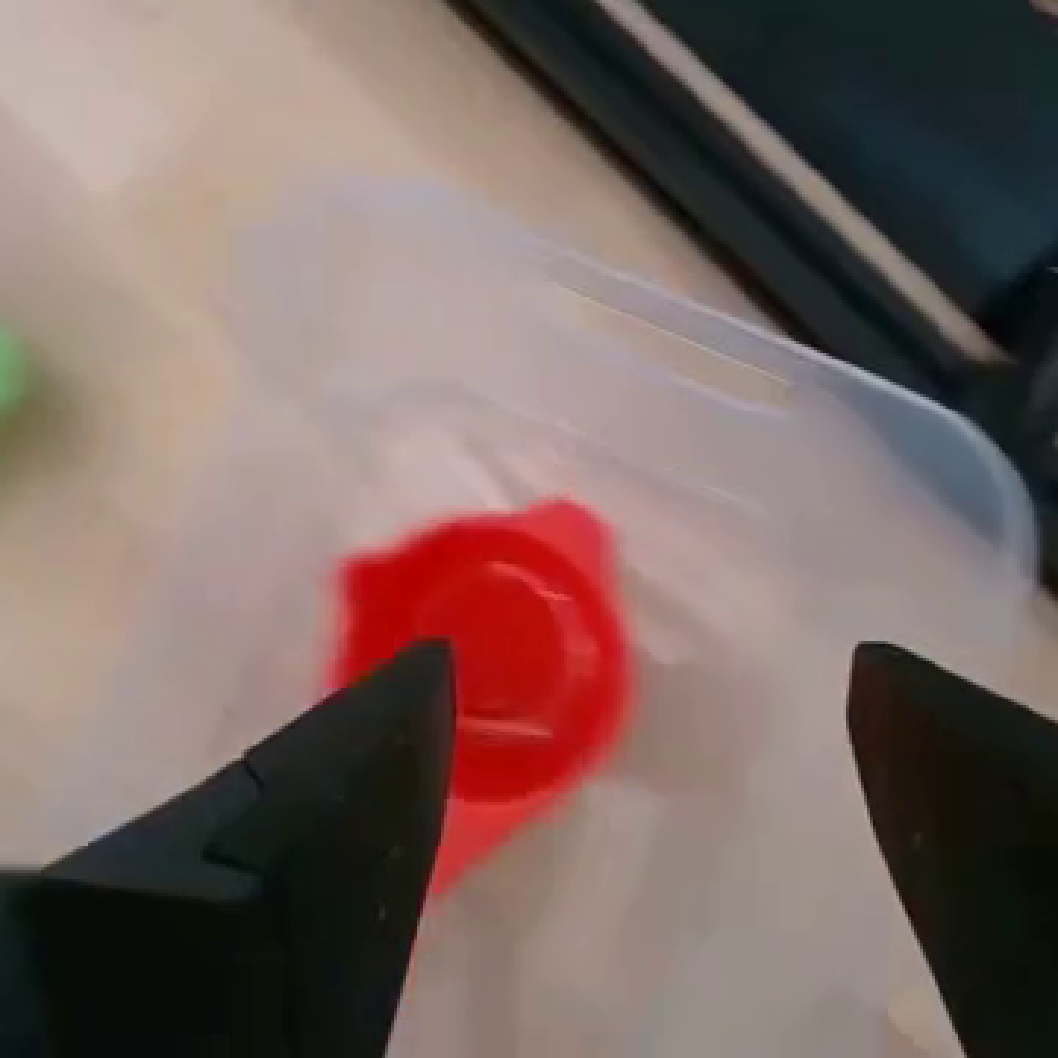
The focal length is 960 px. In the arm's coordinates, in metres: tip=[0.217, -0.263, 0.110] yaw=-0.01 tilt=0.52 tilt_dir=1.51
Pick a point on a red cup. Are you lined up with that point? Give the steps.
Red cup: at (536, 653)
Going straight down, the gripper lands at: (602, 691)
Offset right in the image ≈ -0.013 m
Offset up in the image ≈ 0.007 m
Image right, in the arm's axes = (cos(yaw), sin(yaw)) = (cos(-0.01), sin(-0.01)) = (1.000, -0.010)
Image up, in the arm's axes = (-sin(yaw), cos(yaw)) = (0.010, 1.000)
Move = offset right * image right + offset up * image up = -0.013 * (1.000, -0.010) + 0.007 * (0.010, 1.000) = (-0.013, 0.007) m
Goal = tip + move = (0.217, -0.263) + (-0.013, 0.007) = (0.204, -0.256) m
Length of the move = sqrt((-0.013)^2 + 0.007^2) = 0.015 m
Lined up (within 0.02 m)? 0.015 < 0.02, so yes
